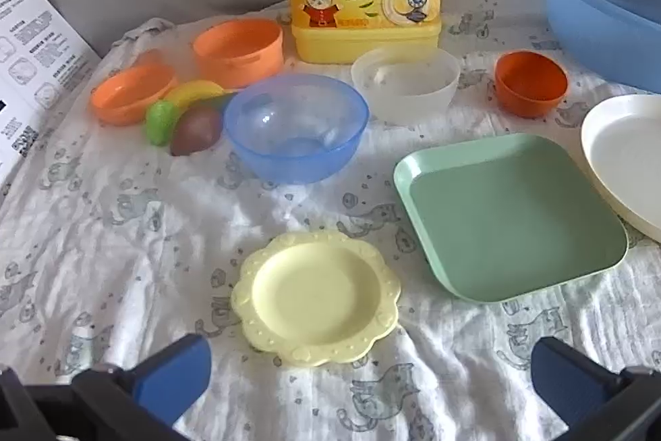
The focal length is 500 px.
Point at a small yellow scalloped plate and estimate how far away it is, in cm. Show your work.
Location: (315, 296)
Opposite edges: (231, 305), (401, 291)
Apparent size = √((401 - 231)² + (305 - 291)²) = 171 px
Actual size ≈ 10.0 cm
Depth = focal length · actual size / apparent size = 500 · 10.0 / 171 = 29.2 cm
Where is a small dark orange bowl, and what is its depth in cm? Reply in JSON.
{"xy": [529, 91], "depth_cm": 43.2}
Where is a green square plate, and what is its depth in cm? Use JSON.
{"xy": [508, 217], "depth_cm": 34.1}
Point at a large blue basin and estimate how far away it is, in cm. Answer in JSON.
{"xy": [643, 3], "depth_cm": 54.0}
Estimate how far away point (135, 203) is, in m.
0.364
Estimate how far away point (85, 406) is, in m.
0.078
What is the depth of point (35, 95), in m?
0.497
